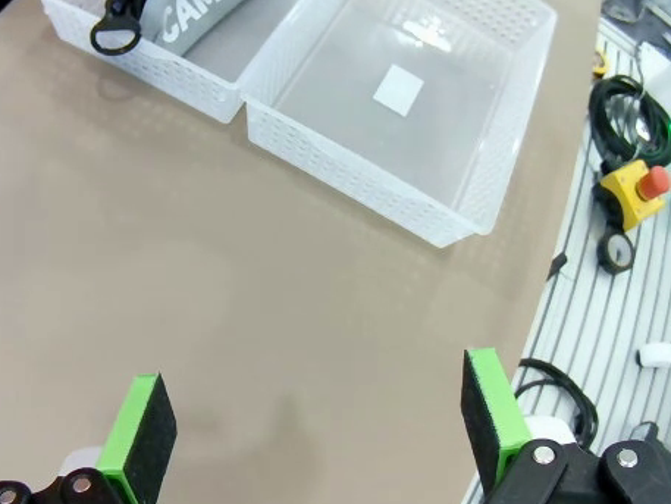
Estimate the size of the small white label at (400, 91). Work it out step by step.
Actual size: about 3.7 cm
Edge pixels: (381, 81), (415, 99)
Apparent size = sqrt((415 - 381)^2 + (99 - 81)^2) = 38 px
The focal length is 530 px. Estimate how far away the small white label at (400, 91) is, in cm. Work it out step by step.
Distance from the camera = focal length * actual size / apparent size = 530 * 3.7 / 38 = 51.6 cm
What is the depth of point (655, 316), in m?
0.592
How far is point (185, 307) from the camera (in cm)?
40.1
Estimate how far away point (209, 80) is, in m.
0.390
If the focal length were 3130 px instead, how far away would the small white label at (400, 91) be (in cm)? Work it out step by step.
Distance from the camera = focal length * actual size / apparent size = 3130 * 3.7 / 38 = 304.8 cm
